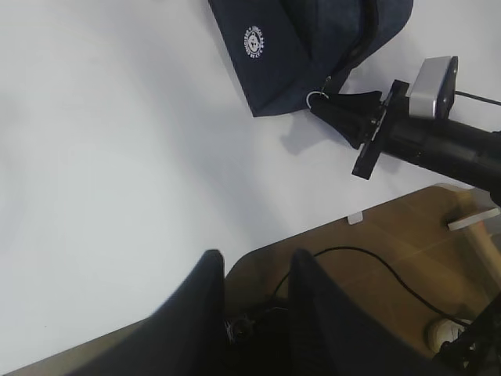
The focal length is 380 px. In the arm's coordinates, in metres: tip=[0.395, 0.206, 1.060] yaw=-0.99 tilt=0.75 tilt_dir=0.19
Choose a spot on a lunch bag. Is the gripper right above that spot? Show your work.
Lunch bag: at (298, 48)
Going straight down, the gripper lands at: (149, 292)
Gap right in the picture ≈ 0.115 m
Gap up in the picture ≈ 0.240 m
Picture right, in the arm's axes = (cos(yaw), sin(yaw)) = (cos(-0.99), sin(-0.99)) = (0.549, -0.836)
Picture up, in the arm's axes = (-sin(yaw), cos(yaw)) = (0.836, 0.549)
Move = gap right × picture right + gap up × picture up = 0.115 × (0.549, -0.836) + 0.240 × (0.836, 0.549) = (0.264, 0.036) m
New position = tip + move = (0.395, 0.206) + (0.264, 0.036) = (0.659, 0.242) m
Distance to move = √(0.264² + 0.036²) = 0.266 m
Lined up (within 0.02 m)? 0.266 ≥ 0.02, so no
